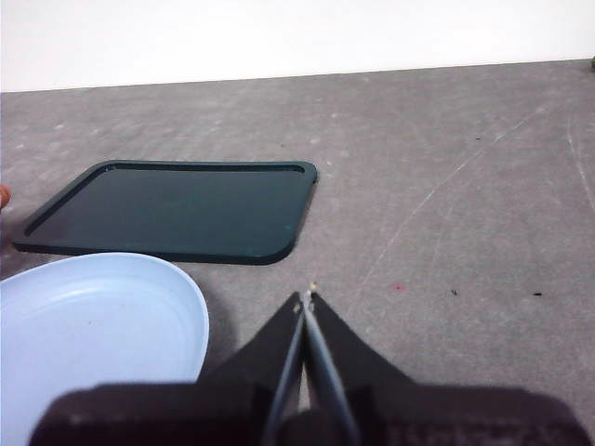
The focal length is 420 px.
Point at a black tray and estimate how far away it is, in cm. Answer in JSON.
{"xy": [219, 213], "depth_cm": 38.8}
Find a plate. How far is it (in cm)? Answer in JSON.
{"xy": [106, 318], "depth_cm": 30.1}
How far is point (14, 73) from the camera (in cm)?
81.4
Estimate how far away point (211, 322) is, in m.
0.289
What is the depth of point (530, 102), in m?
0.539
